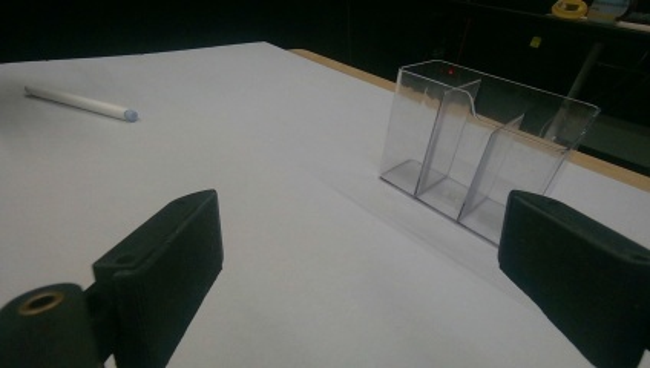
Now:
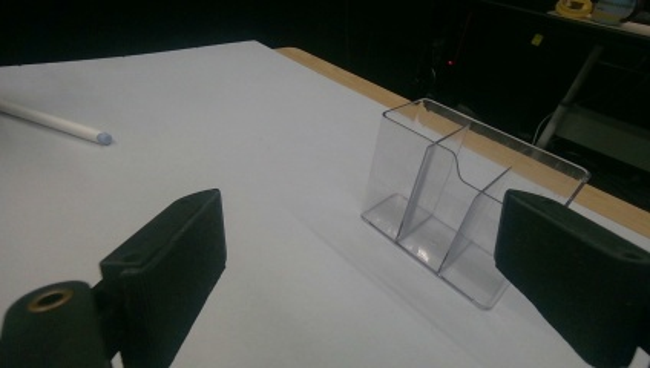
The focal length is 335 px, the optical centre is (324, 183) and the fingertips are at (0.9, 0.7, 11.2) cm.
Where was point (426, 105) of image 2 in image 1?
[438, 65]
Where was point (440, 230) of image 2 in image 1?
[456, 188]
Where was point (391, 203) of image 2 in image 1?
[407, 167]
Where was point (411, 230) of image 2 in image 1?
[428, 187]
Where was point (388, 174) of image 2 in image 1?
[402, 142]
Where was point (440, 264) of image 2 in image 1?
[458, 214]
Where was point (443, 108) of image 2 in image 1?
[455, 66]
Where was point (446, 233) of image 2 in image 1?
[462, 190]
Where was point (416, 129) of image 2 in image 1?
[431, 80]
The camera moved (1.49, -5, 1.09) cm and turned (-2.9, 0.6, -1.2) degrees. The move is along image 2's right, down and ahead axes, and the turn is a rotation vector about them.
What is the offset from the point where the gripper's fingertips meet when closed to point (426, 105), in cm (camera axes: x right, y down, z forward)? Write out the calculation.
Match in image 1: (438, 65)
Lens distortion: small
With the camera's turn undone = (438, 65) rotated by (2.9, -0.6, 1.2) degrees = (439, 48)
Shift in y = 48 - 105 = -57 px
Pixels from centre = 48 - 183 = -135 px
Depth = (focal length * move down - pixels from centre * move ahead) / shift = (335 * (-5) - (-135) * 1.09) / (-57) = (-1675 - (-147.15)) / (-57) = -1527.85 / (-57) = 26.8 cm
Right of the camera = (x - centre x) * depth / focal length = (426 - 324) * 26.8 / 335 = 8.2 cm
Down from the camera = (y - centre y) * depth / focal length = (105 - 183) * 26.8 / 335 = -6.2 cm
From the fingertips = (right, down, depth) - fingertips = (8.2, -6.2, 26.8) - (0.9, 0.7, 11.2) = (7.3, -6.9, 15.6) cm
Between the fingers? no
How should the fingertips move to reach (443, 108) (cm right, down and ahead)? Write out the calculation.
Match in image 1: (455, 66)
Lens distortion: small
With the camera's turn undone = (455, 66) rotated by (2.9, -0.6, 1.2) degrees = (456, 50)
Shift in y = 50 - 108 = -58 px
Pixels from centre = 50 - 183 = -133 px
Depth = (focal length * move down - pixels from centre * move ahead) / shift = (335 * (-5) - (-133) * 1.09) / (-58) = (-1675 - (-144.97)) / (-58) = -1530.03 / (-58) = 26.4 cm
Right of the camera = (x - centre x) * depth / focal length = (443 - 324) * 26.4 / 335 = 9.4 cm
Down from the camera = (y - centre y) * depth / focal length = (108 - 183) * 26.4 / 335 = -5.9 cm
From the fingertips = (right, down, depth) - fingertips = (9.4, -5.9, 26.4) - (0.9, 0.7, 11.2) = (8.5, -6.6, 15.2) cm
Between the fingers? no
